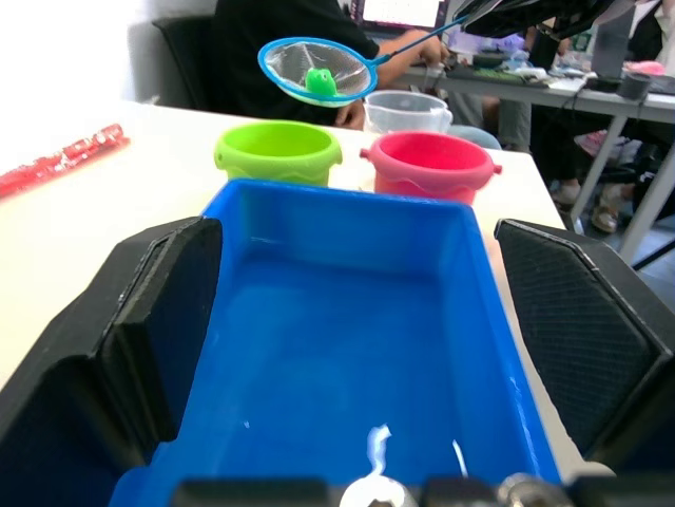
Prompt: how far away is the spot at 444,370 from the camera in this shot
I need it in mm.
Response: That's 268 mm.

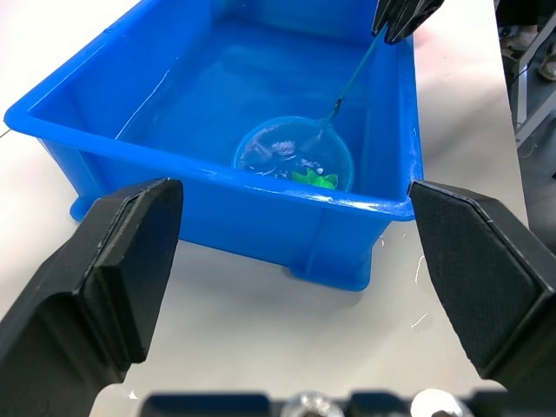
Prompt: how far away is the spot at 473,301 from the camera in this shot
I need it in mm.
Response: That's 69 mm.

